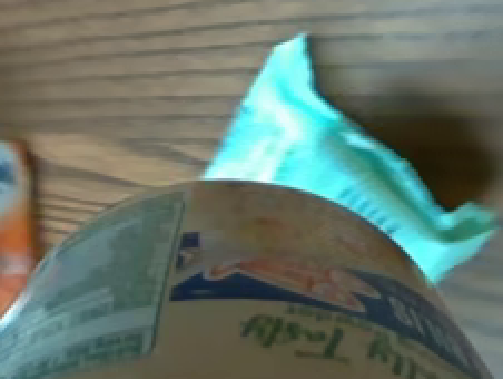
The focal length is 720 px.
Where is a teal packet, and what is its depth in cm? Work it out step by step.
Location: (292, 146)
Opposite edges: (243, 100), (490, 232)
Size in the image = sqrt((490 - 243)^2 + (232 - 100)^2) = 280 px
Actual size ≈ 7.5 cm
Depth = focal length * actual size / size in the image = 720 * 7.5 / 280 = 19.3 cm
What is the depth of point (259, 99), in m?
0.200
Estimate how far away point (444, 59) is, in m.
0.199
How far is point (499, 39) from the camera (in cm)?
19.2
